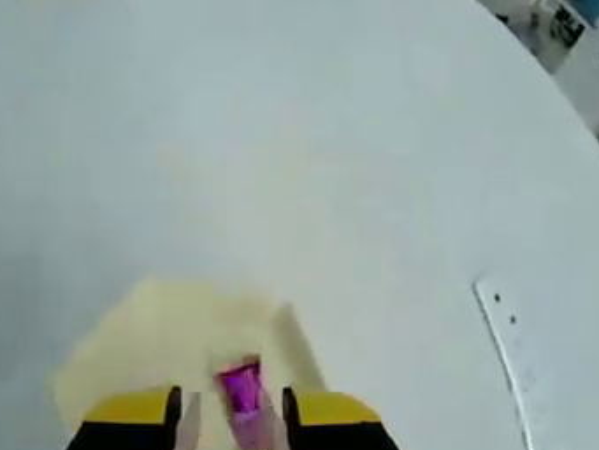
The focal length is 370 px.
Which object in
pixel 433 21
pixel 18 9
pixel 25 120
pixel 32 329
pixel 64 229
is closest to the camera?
pixel 32 329

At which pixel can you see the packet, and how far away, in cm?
(241, 385), 26.4 cm

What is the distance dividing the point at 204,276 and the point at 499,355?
323 millimetres

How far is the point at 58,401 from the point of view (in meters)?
0.212

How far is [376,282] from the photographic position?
354mm

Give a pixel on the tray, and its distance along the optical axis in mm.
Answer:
(127, 345), 258 mm

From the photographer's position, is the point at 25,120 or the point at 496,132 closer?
the point at 25,120

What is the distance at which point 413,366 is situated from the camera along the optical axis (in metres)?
0.324

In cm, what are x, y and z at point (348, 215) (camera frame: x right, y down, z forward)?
(5.1, -1.0, 38.2)

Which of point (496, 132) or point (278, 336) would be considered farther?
point (496, 132)

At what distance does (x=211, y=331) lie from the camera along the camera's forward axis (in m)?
0.290

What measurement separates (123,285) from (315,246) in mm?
180

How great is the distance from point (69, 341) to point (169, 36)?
1.389ft

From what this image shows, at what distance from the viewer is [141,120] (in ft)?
1.243

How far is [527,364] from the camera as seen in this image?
1.154ft

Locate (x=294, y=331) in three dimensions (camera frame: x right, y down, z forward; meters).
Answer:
(-0.003, 0.083, 0.285)

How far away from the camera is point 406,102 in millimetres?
493

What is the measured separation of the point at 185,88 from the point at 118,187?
15.7 centimetres

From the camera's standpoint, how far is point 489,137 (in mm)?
509
